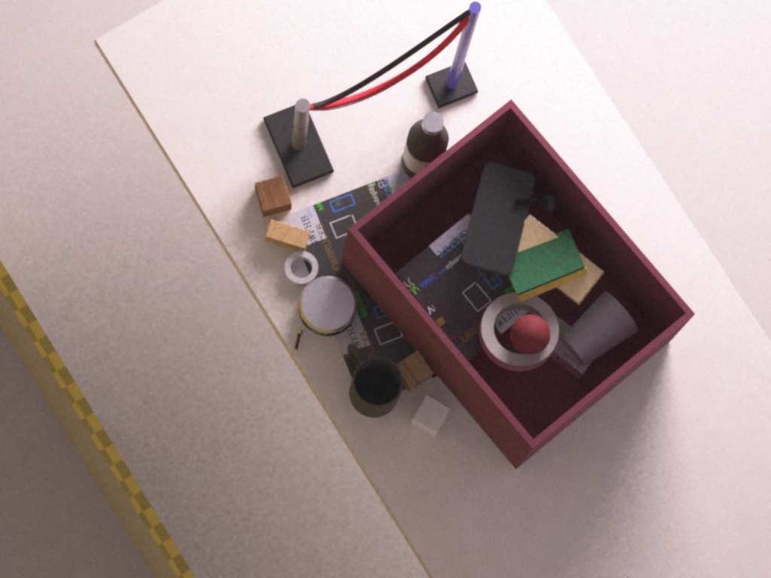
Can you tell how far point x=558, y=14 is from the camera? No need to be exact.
16 ft from the camera.

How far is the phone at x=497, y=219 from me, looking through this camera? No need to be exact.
Its depth is about 13 ft.

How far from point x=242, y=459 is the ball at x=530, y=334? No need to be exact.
Close to 3 ft.

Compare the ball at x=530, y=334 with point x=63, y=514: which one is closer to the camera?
The nearer one is the ball at x=530, y=334.

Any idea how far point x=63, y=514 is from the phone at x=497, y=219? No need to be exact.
About 4 ft, straight-line.

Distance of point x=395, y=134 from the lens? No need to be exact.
That's 13 ft.

